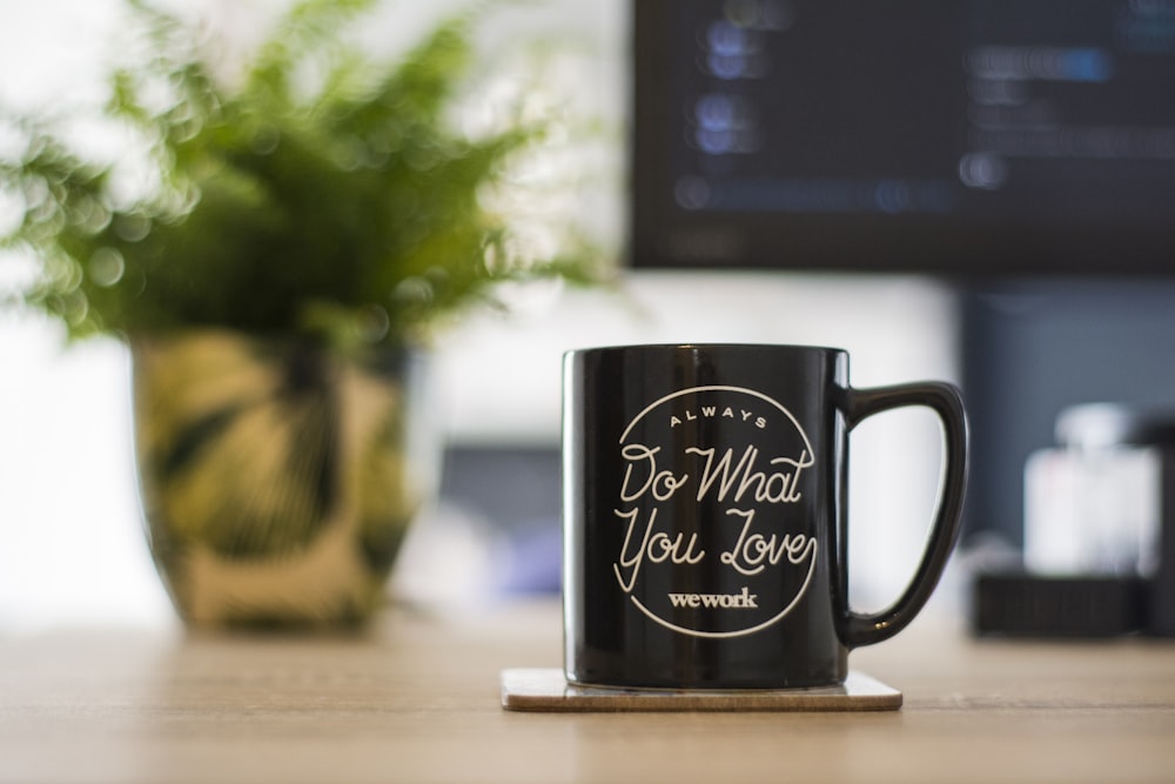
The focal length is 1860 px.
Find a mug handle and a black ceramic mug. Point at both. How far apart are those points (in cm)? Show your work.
Mug handle: pixel (944, 513), depth ≈ 55.0 cm
Black ceramic mug: pixel (725, 514), depth ≈ 53.5 cm
Offset in the image plane ≈ 6.6 cm
Depth offset = 55.0 - 53.5 = 1.5 cm
Distance = √(offset in the image plane² + depth offset²) = √(6.6² + 1.5²) = 6.8 cm
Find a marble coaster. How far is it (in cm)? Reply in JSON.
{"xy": [692, 699], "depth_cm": 52.6}
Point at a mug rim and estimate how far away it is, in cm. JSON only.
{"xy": [703, 347], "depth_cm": 53.5}
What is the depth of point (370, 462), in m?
0.798
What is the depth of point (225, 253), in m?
0.796
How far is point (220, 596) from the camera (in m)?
0.796
